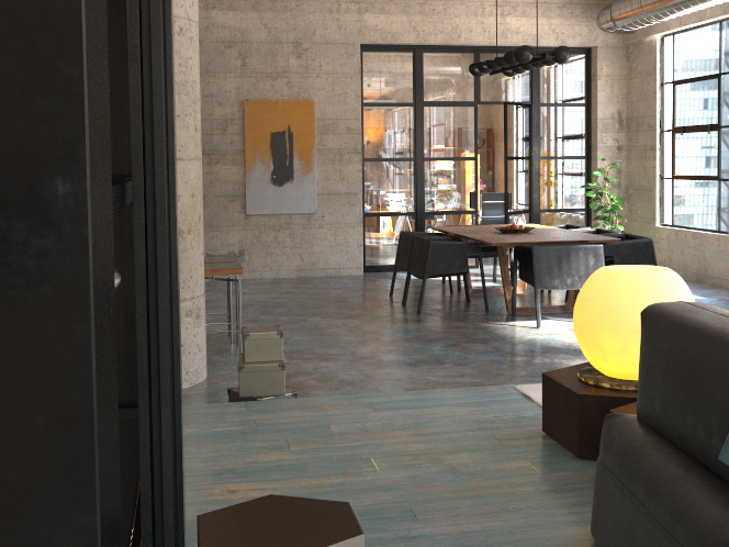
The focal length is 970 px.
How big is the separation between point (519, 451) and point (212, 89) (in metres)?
9.83

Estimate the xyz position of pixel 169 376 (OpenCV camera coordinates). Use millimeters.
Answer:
(-240, 126, 1223)

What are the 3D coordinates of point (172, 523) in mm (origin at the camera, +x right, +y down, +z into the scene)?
(-238, 310, 1244)

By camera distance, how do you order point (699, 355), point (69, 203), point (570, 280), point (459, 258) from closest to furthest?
point (69, 203) → point (699, 355) → point (570, 280) → point (459, 258)

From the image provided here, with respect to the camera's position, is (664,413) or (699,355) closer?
(699,355)

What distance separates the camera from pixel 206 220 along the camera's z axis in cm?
1277

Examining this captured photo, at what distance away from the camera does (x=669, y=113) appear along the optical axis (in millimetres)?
12548

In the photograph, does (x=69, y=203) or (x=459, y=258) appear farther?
(x=459, y=258)

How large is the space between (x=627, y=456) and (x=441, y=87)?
37.2ft

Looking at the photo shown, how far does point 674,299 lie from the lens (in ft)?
11.4

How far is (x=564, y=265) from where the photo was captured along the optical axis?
8873 millimetres

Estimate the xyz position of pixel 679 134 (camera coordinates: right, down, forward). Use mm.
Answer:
(4054, -1787, 12322)

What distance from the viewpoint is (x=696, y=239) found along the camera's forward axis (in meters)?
11.9

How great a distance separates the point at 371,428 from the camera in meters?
3.95

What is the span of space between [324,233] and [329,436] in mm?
9295

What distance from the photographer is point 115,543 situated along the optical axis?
0.33 m

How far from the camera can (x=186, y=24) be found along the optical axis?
6.55 meters

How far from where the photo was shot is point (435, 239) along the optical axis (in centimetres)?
1033

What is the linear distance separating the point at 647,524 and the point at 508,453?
1308 millimetres

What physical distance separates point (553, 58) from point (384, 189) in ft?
14.5

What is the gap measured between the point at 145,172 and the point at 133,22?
191mm

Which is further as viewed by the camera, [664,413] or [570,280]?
[570,280]

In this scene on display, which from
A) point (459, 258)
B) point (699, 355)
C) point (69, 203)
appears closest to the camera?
point (69, 203)
